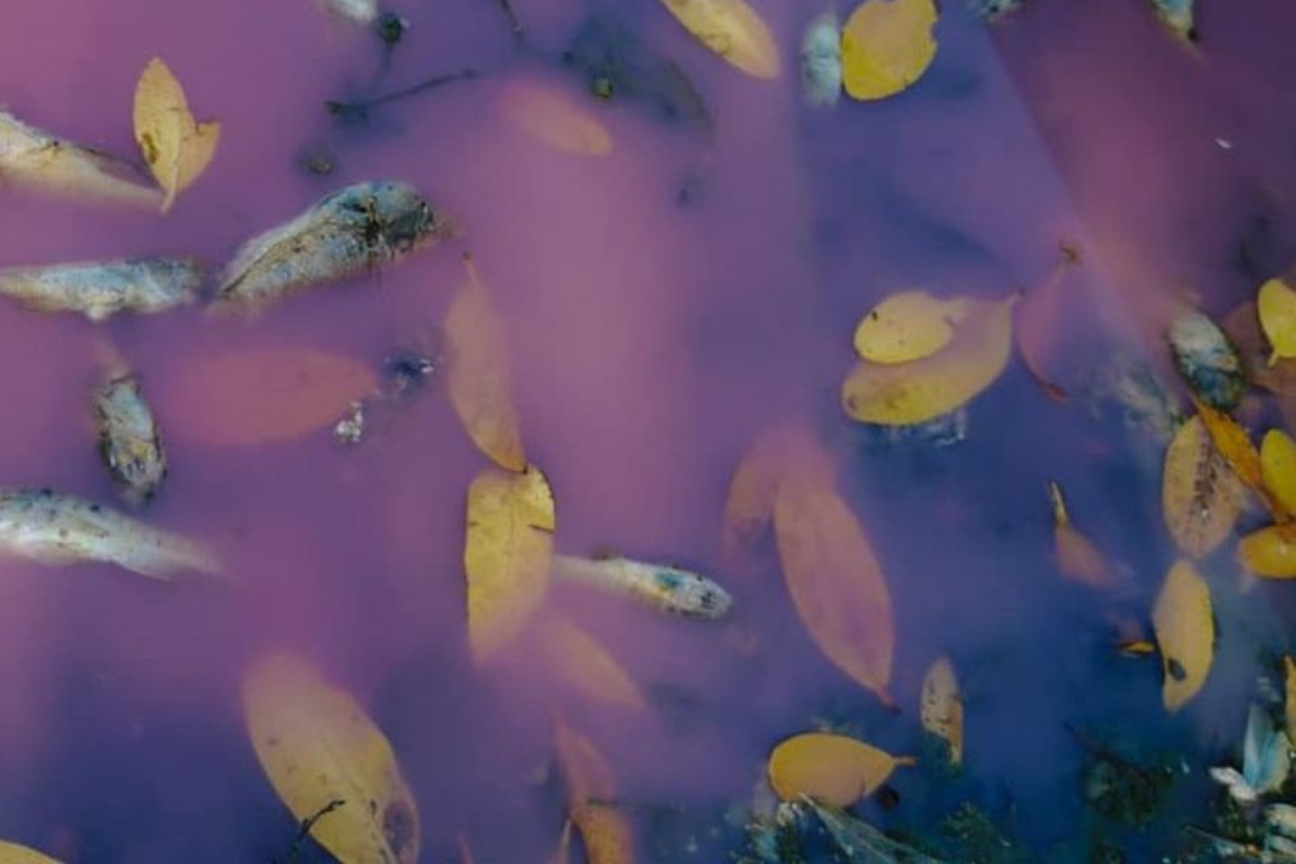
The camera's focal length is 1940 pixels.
* **the yellow leaf at (836, 582) measured length:** 4 inches.
* **camera range to the yellow leaf at (836, 582):** 31 inches.
